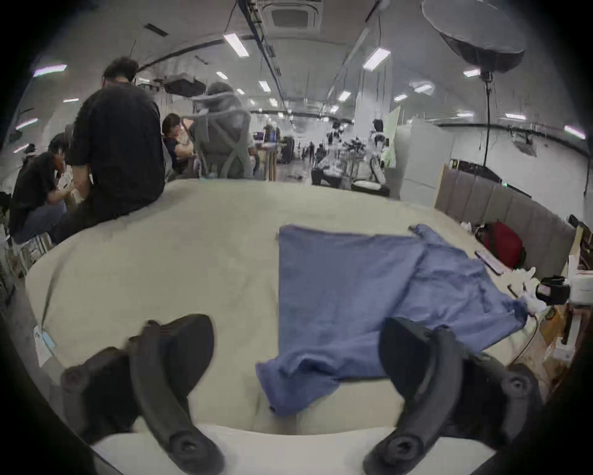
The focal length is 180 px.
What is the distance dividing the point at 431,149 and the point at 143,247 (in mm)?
3885

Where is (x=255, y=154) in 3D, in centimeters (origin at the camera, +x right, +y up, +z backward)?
(-29.5, 60.0, -114.7)

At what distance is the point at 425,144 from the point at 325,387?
3.706 meters

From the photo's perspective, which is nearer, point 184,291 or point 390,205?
point 184,291

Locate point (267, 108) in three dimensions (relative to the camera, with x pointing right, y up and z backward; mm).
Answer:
(-1191, 5308, -5868)

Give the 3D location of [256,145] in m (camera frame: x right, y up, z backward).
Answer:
(-0.278, 0.641, -1.089)

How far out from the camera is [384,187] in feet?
9.152

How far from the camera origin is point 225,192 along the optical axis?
747 mm

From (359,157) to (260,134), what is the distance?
2.273m

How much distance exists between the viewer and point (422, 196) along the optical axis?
9.184 ft

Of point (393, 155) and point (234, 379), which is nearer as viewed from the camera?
point (234, 379)

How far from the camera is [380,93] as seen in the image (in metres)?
4.039

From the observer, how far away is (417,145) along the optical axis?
2404mm

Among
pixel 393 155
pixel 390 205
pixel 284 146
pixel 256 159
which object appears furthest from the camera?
pixel 284 146

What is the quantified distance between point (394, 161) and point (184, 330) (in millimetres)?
4012

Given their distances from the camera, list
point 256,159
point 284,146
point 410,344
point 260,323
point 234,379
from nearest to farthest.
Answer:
point 410,344 → point 234,379 → point 260,323 → point 256,159 → point 284,146

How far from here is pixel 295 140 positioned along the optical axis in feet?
20.302

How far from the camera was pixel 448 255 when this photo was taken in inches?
16.70

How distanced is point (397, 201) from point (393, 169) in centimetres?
275.5

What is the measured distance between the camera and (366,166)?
10.500 ft

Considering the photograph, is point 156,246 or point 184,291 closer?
point 184,291

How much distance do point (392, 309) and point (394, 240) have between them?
273 millimetres

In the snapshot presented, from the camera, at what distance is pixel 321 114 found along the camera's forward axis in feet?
19.494
